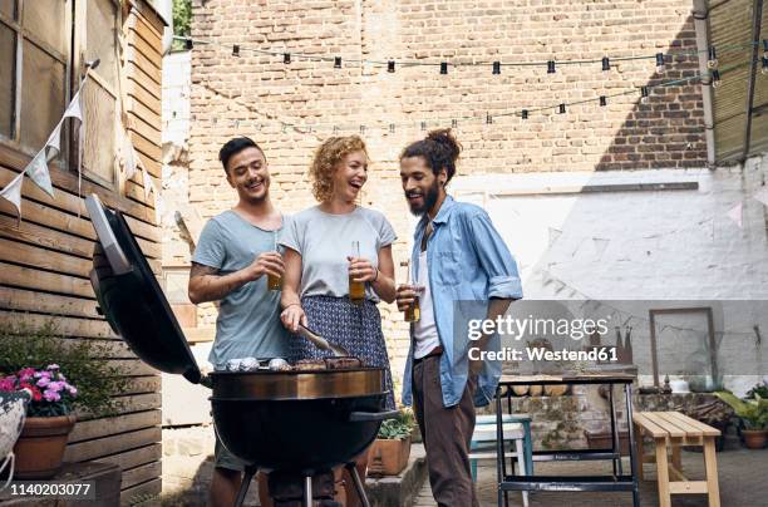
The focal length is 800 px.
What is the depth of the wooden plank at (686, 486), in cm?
468.0
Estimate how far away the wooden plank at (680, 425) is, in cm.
487.9
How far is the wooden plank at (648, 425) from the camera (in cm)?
514.1
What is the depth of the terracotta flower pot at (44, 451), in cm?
308.6
